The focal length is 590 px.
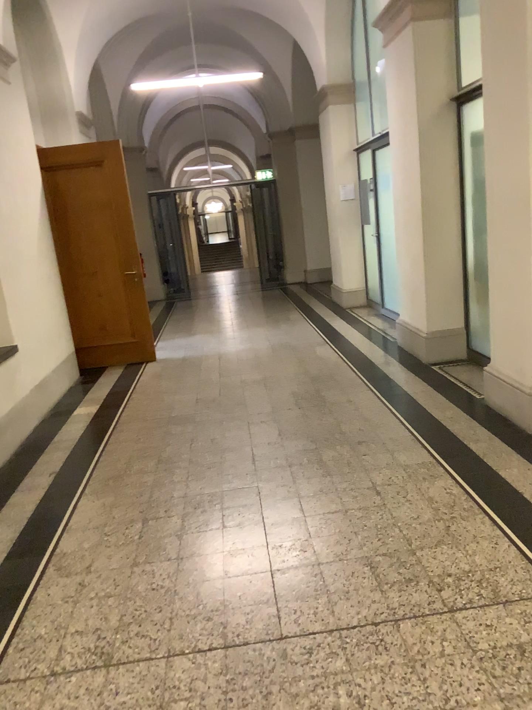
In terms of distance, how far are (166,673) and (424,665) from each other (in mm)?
841

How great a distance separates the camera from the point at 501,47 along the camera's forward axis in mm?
3307

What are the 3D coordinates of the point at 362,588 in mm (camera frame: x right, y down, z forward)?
(370, 906, 2273)

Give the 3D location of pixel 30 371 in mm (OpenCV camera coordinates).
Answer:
(-1878, 149, 4680)

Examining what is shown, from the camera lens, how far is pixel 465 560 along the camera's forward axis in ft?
7.79

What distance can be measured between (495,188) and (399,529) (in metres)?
2.18

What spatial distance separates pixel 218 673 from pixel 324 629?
1.30ft

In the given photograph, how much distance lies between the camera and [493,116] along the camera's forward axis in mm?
3482

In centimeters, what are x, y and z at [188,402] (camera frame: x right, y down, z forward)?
(-65, 41, 487)

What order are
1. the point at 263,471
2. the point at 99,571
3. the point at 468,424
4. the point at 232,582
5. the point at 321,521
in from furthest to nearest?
the point at 468,424, the point at 263,471, the point at 321,521, the point at 99,571, the point at 232,582

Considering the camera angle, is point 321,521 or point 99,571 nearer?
point 99,571

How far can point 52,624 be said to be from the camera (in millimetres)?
2279

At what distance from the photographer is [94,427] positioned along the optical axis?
14.7ft

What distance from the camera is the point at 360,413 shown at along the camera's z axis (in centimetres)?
420

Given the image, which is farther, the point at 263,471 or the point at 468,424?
the point at 468,424

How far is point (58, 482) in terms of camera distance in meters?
3.56

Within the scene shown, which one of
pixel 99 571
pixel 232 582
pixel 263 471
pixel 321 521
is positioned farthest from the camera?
pixel 263 471

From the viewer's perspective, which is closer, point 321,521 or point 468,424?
point 321,521

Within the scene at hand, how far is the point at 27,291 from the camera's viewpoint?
482 cm

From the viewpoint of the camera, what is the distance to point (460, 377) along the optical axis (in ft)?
15.1

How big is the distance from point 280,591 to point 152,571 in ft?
1.93

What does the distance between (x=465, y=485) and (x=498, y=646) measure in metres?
1.12

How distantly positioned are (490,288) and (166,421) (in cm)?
248
